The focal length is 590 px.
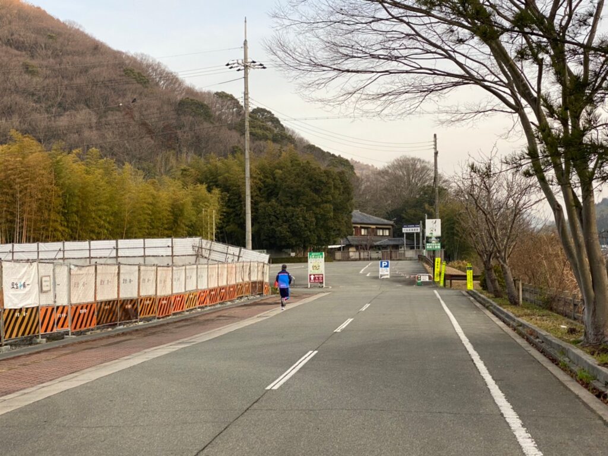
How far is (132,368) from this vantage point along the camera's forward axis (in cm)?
977

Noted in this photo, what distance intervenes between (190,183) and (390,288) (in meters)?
37.2

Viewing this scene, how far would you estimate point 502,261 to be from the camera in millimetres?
22672

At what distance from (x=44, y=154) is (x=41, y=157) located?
53.5 inches

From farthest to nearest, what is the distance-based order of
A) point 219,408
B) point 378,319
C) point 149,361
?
point 378,319 > point 149,361 > point 219,408

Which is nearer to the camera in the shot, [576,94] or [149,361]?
[576,94]

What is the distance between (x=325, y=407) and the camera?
6703 millimetres

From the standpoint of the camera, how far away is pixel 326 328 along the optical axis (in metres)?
15.5

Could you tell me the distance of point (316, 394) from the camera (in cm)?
739

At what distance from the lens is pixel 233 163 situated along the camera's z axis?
7694 cm

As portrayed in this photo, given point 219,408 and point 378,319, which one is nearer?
point 219,408

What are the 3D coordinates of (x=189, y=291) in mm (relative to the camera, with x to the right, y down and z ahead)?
(-4362, 2436, 22359)

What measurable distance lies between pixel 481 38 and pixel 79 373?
330 inches

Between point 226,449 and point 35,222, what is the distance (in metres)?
36.8

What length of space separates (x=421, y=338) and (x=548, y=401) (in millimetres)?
5993

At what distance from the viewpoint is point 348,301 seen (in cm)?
2647

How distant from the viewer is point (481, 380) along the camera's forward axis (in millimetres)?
8406

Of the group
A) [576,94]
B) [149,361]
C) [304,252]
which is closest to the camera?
[576,94]

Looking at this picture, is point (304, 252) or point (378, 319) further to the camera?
point (304, 252)

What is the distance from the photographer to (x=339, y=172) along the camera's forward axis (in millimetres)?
78688

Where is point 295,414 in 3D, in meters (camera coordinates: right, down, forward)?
(-0.09, 2.04, 6.43)

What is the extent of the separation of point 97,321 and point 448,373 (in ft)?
34.8

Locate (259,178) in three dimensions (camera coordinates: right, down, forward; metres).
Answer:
(-5.68, -6.37, 75.25)
